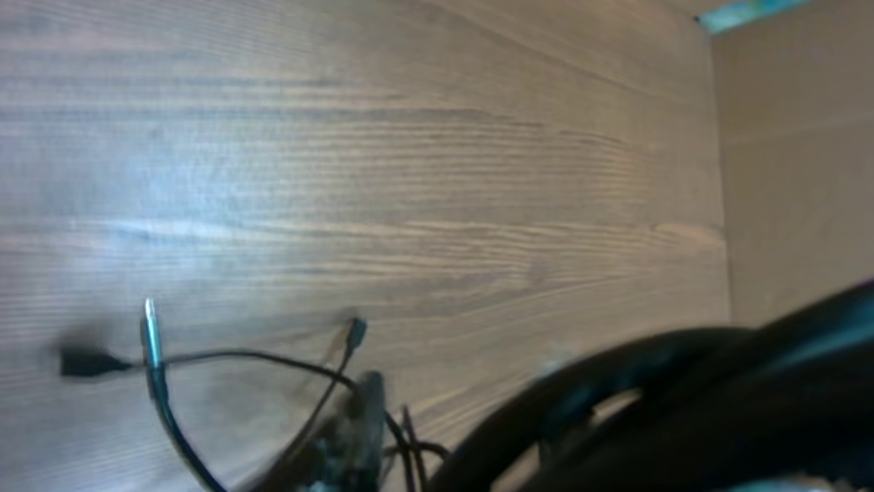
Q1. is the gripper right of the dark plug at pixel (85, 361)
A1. yes

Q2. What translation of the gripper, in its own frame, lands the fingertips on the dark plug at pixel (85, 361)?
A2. 23.3 centimetres left, 12.5 centimetres down, 15.0 centimetres forward

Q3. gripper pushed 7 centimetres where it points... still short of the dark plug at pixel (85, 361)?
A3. yes

